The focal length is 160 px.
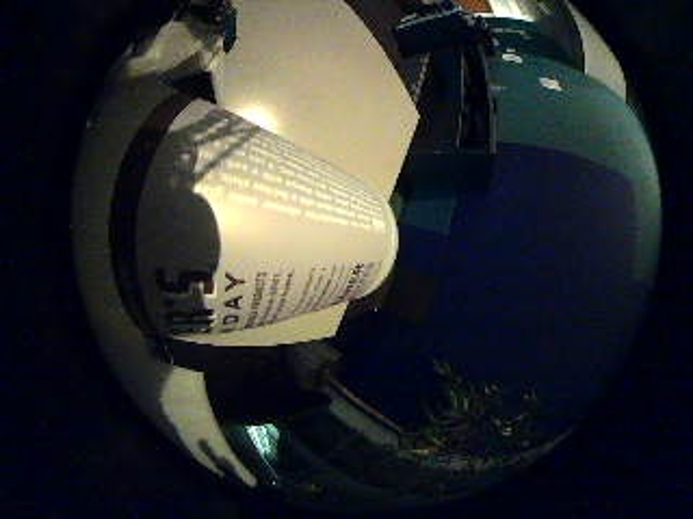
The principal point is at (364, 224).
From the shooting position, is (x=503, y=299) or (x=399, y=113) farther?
(x=503, y=299)

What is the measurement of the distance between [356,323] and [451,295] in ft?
3.276

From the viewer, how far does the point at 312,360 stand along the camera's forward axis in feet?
3.391

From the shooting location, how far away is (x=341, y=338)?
5.087ft

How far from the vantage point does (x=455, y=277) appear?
111.8cm

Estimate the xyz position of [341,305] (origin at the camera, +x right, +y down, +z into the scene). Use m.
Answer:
(-0.074, 0.239, 0.410)

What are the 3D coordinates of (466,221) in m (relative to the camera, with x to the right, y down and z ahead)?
(0.798, 0.019, 1.186)

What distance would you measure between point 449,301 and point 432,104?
162.8cm

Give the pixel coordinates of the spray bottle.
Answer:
(260, 260)

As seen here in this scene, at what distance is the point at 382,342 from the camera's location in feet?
4.157

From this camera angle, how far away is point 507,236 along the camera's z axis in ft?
3.211

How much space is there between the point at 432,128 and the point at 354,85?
3.249 feet

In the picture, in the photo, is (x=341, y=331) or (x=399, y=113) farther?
(x=341, y=331)

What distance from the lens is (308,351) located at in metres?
1.116

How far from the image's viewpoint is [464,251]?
1137 millimetres

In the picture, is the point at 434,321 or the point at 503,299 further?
the point at 434,321

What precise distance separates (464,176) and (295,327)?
1215 mm

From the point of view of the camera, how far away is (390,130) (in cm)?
45.4
